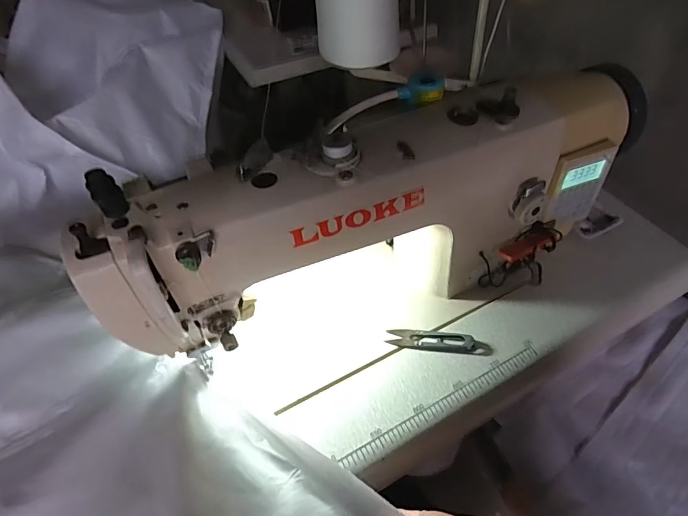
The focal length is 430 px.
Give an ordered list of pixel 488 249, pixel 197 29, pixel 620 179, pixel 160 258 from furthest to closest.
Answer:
pixel 197 29 > pixel 620 179 > pixel 488 249 > pixel 160 258

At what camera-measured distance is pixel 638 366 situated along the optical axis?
636mm

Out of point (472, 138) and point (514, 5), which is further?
point (514, 5)

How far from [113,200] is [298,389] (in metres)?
0.258

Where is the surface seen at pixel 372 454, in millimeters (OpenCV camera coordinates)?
(30, 193, 419)

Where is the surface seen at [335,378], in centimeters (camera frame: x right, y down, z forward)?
(-0.7, 13.4, 47.6)

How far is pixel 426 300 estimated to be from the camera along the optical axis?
1.724ft

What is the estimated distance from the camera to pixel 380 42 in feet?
2.449

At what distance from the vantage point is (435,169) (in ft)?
1.233

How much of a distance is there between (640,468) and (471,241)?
17.28 inches

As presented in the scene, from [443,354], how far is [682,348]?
1.586 feet

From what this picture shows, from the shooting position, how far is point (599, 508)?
57.5 centimetres

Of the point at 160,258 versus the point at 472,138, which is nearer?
the point at 160,258

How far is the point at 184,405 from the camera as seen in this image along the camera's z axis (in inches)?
18.03

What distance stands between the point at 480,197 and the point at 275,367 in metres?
0.294

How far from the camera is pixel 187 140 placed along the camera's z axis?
40.74 inches

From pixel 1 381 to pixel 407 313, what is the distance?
0.424 meters

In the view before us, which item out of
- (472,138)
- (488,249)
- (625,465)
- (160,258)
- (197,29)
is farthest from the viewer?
(197,29)

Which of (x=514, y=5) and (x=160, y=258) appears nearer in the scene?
(x=160, y=258)

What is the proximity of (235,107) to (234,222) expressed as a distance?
4.437 ft

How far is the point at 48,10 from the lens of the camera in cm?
103.9

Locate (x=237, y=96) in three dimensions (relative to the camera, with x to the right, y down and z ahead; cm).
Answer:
(-36.3, -56.9, 155.0)

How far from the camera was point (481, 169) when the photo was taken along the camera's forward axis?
1.294 ft
